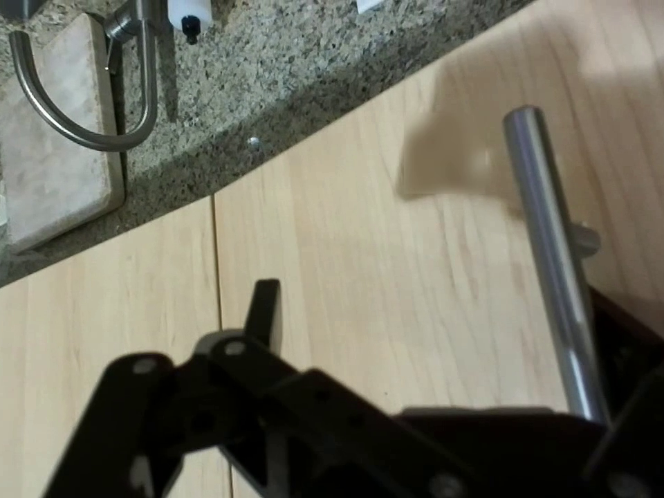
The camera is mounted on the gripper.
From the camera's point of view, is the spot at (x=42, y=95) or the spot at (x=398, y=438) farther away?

The spot at (x=42, y=95) is further away.

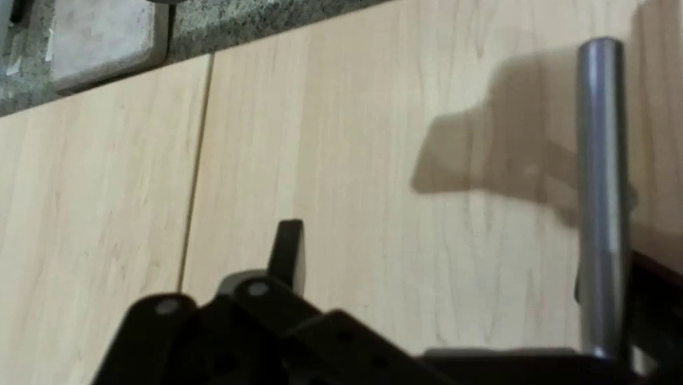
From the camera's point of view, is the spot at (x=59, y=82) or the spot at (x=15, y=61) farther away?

The spot at (x=15, y=61) is further away.

